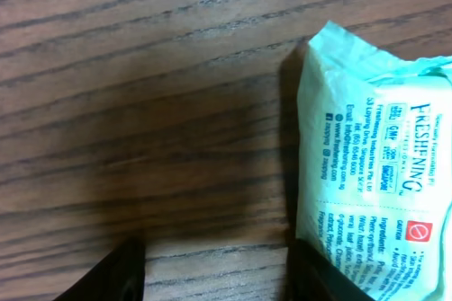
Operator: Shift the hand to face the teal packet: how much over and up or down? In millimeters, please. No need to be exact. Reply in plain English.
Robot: Approximately 45 mm to the right and 28 mm up.
